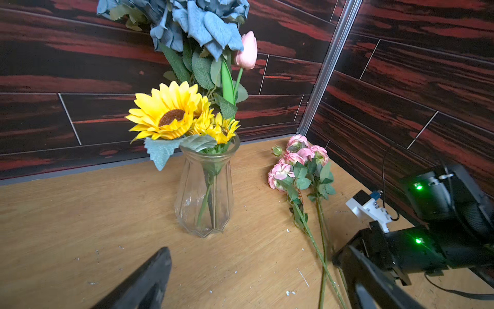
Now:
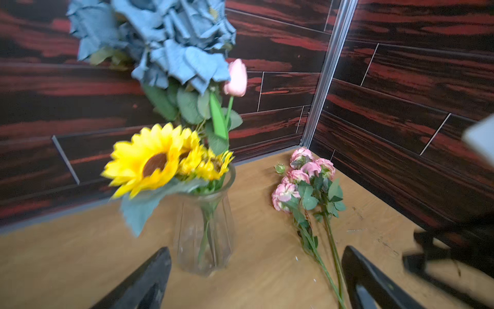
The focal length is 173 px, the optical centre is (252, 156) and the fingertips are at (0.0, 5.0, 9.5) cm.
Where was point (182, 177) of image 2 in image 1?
[193, 135]
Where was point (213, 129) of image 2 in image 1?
[223, 96]
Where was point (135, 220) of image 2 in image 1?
[159, 157]
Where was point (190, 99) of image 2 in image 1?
[203, 65]
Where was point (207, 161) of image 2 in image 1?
[215, 125]
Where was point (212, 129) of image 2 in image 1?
[222, 96]
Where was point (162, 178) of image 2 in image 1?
[180, 128]
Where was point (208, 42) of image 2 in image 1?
[225, 9]
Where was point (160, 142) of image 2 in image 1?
[177, 99]
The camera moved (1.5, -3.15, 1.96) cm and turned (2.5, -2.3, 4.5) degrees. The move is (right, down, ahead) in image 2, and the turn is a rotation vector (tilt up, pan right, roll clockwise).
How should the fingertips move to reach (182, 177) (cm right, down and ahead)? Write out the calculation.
Match in image 1: (193, 135)
Lens distortion: small, but non-square pixels can throw off triangulation
Depth by eye ≈ 19.4 cm
Right of the camera ≈ -7.9 cm
Down from the camera ≈ 2.2 cm
From the fingertips = (right, down, depth) - fingertips = (-7.9, 2.2, 19.4) - (0.0, 5.0, 9.5) = (-7.9, -2.8, 9.9) cm
If I closed now, would that point be between the fingertips? no
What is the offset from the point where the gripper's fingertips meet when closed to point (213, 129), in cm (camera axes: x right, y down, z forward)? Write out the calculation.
Match in image 1: (223, 96)
Lens distortion: small, but non-square pixels can throw off triangulation
Depth by eye ≈ 23.9 cm
Right of the camera ≈ -5.4 cm
Down from the camera ≈ -3.5 cm
From the fingertips = (right, down, depth) - fingertips = (-5.4, -3.5, 23.9) - (0.0, 5.0, 9.5) = (-5.4, -8.5, 14.4) cm
If I closed now, would that point be between the fingertips? no
